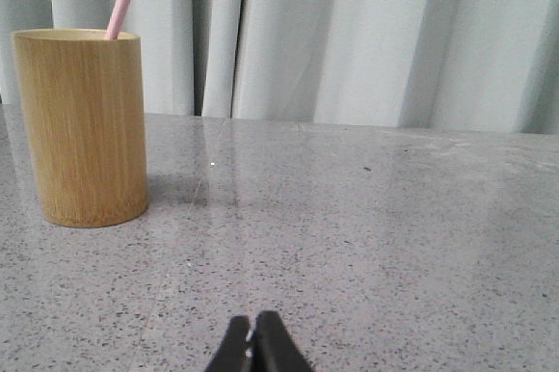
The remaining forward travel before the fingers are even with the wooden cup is 213 mm.
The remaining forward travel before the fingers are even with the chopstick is 222 mm.
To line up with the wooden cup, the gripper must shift left.
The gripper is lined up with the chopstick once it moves 88 mm left and 84 mm up.
